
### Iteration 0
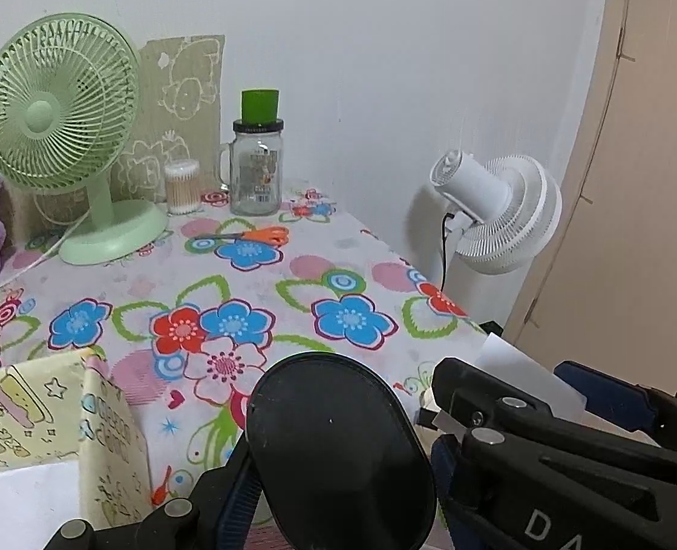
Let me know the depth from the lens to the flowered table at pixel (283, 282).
It's 404 millimetres away.
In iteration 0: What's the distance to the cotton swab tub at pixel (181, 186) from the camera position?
Looks like 523 millimetres.

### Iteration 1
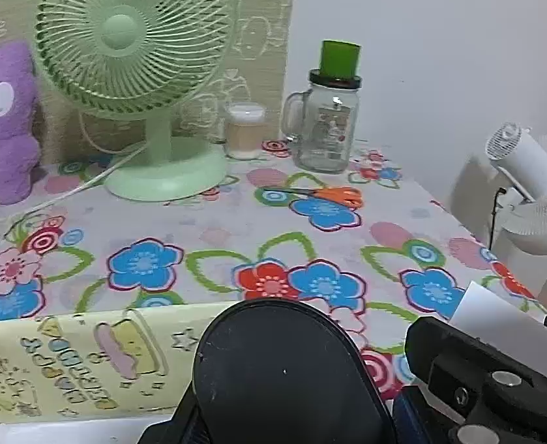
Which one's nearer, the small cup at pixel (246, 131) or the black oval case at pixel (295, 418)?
Pretty sure it's the black oval case.
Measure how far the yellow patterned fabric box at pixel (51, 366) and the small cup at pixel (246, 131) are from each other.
Best guess: 448 millimetres.

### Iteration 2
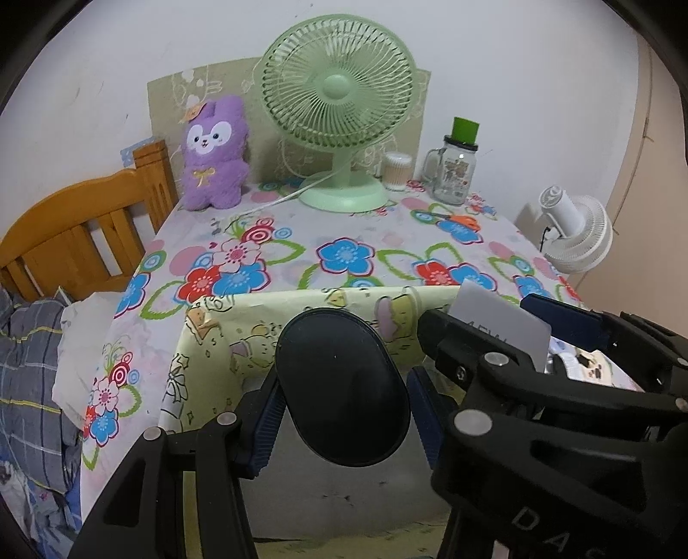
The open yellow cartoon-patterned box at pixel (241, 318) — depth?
Around 157 millimetres.
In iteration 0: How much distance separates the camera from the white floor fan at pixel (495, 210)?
717 millimetres, roughly.
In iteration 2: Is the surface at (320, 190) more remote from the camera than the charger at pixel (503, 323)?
Yes
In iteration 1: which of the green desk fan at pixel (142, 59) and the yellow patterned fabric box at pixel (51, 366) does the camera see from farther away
The green desk fan, it's more distant.
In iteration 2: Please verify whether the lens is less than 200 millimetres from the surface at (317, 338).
Yes
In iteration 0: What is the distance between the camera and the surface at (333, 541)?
I'd estimate 83 millimetres.
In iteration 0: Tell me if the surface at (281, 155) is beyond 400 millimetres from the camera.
Yes
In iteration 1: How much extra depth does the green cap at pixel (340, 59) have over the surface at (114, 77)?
My estimate is 138 millimetres.
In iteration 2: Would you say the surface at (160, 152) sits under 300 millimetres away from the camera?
No
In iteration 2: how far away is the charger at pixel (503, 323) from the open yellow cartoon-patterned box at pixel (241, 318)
Straight line: 147 millimetres.
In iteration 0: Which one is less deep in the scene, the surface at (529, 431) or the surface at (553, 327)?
It looks like the surface at (529, 431) is nearer.
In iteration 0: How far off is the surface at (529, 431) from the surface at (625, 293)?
Approximately 1153 millimetres.
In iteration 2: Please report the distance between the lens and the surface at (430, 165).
Its depth is about 518 millimetres.
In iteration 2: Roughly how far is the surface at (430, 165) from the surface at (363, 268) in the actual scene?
Looks like 364 millimetres.
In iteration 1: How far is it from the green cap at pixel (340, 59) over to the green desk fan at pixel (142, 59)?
The distance is about 262 millimetres.
